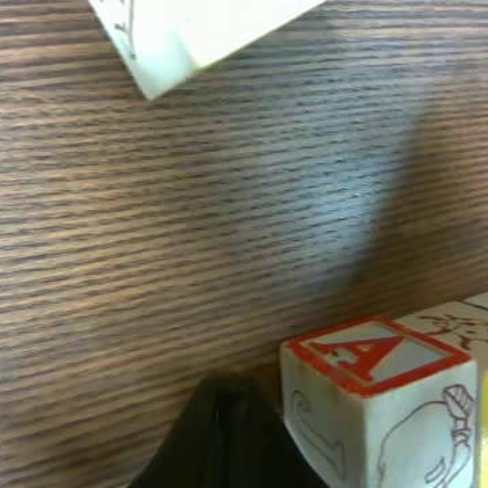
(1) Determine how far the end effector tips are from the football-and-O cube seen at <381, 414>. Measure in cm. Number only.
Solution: 3.3
